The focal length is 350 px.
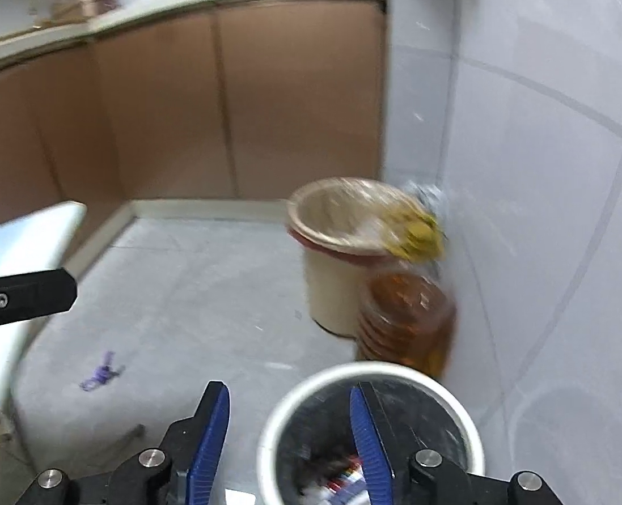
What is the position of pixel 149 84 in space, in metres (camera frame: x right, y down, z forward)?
(-0.487, -0.549, 0.928)

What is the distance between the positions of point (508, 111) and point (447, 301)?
335mm

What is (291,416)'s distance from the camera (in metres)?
0.36

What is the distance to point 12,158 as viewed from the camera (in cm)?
64.2

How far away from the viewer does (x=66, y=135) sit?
83.1 cm

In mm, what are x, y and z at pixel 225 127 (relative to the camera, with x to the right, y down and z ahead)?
(-249, -386, 995)

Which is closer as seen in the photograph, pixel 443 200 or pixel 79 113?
pixel 443 200

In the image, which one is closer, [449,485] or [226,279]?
[449,485]

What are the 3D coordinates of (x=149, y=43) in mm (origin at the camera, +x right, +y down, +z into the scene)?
(-466, -656, 844)

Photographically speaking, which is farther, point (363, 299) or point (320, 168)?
point (320, 168)

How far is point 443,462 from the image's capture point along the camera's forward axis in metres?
0.07

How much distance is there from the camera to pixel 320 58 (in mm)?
834

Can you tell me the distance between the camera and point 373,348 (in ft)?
1.94

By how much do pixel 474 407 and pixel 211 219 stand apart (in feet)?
3.42

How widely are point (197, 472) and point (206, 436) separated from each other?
0.01 m

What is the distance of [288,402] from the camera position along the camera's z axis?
0.37 meters

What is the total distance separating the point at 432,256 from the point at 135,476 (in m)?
0.50

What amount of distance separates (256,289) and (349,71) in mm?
643

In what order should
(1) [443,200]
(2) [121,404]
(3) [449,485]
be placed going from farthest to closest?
(1) [443,200] → (2) [121,404] → (3) [449,485]

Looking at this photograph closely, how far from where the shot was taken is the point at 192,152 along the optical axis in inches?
41.75

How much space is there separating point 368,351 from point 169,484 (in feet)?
1.89

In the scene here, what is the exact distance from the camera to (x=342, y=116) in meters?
0.93

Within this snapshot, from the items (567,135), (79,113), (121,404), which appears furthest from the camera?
(79,113)
